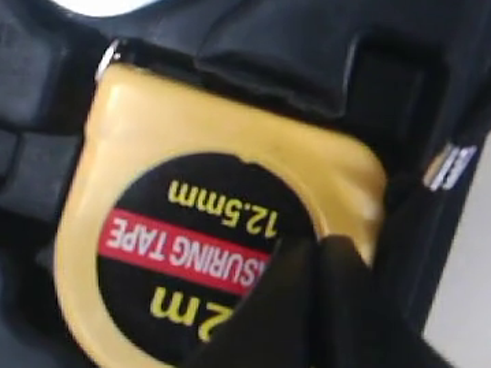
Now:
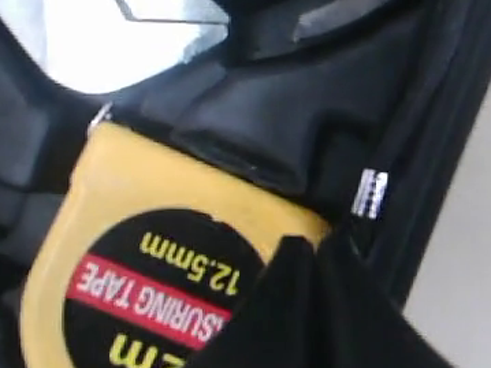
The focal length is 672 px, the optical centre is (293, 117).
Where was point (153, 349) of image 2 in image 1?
[195, 299]
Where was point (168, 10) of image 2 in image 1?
out of view
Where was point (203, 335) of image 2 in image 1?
[245, 281]
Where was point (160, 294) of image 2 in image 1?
[195, 243]
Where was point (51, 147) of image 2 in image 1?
[57, 81]
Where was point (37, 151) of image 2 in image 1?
[42, 86]
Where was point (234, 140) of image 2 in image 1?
[265, 64]
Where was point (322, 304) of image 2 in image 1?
on the gripper
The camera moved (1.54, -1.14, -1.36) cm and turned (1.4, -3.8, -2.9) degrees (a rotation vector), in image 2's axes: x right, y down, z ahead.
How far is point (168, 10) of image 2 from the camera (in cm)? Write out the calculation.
In image 1: out of view, so can't triangulate
Depth ≈ 13.7 cm
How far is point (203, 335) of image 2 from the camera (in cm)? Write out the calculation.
In image 1: (245, 281)
Lens distortion: small
Corrected for the turn = (245, 281) rotated by (-1.4, 3.8, 2.9) degrees = (281, 296)
Shift in x = 281 - 203 = 78 px
Pixels from centre = 281 - 293 = -12 px
Depth = (focal length × move right - pixels from centre × move ahead) / shift = (672 × 1.54 - (-12) × (-1.36)) / 78 = (1034.88 - 16.32) / 78 = 1018.56 / 78 = 13.1 cm
